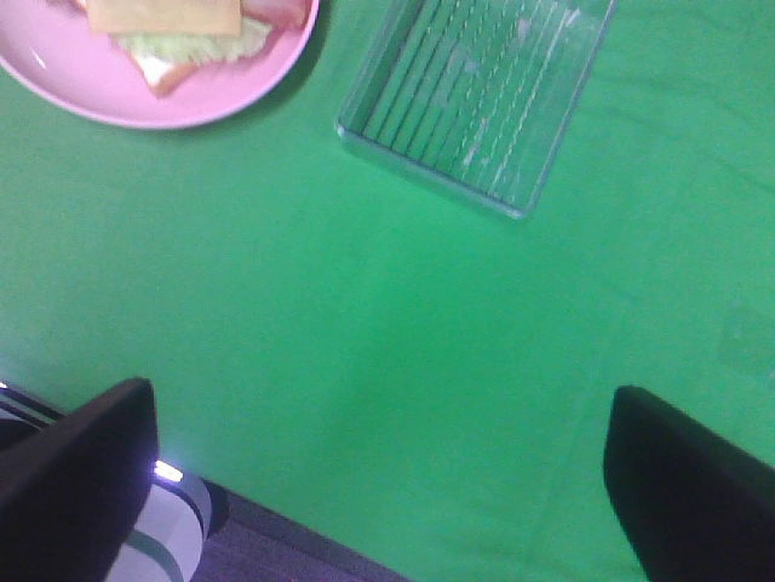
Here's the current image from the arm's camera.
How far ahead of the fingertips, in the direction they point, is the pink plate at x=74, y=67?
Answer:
Looks like 290 millimeters.
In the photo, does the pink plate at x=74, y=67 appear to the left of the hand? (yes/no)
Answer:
yes
